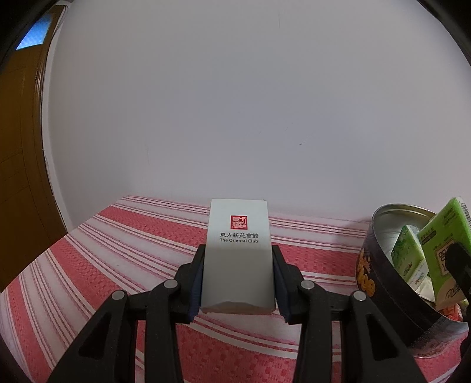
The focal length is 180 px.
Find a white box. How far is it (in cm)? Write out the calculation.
Location: (238, 272)
Endpoints: (204, 255), (272, 257)
Size in pixels = √((272 − 204)² + (257 − 255)²) = 68 px
Physical size ≈ 3.8 cm
Distance = focal length × physical size / size in pixels = 180 × 3.8 / 68 = 10.1 cm
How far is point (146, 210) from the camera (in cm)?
37.3
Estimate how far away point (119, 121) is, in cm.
36.7
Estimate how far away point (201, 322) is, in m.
0.14
